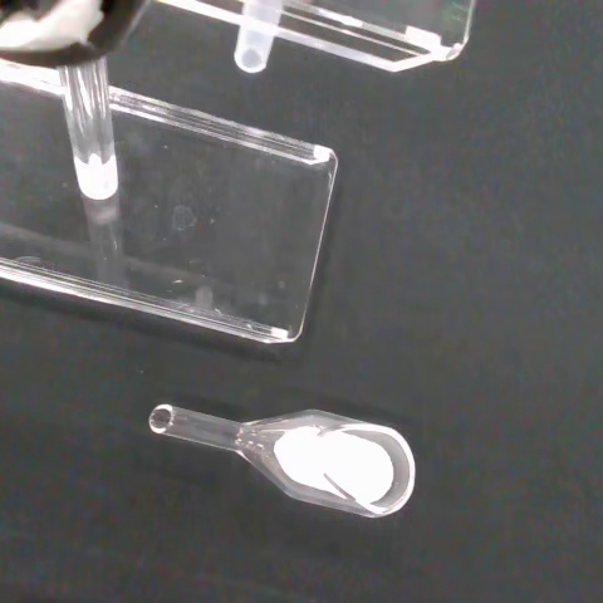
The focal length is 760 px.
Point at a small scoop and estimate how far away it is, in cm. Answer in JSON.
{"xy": [323, 459], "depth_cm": 30.6}
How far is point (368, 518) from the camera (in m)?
0.31
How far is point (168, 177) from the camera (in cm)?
34.4
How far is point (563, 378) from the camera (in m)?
0.35
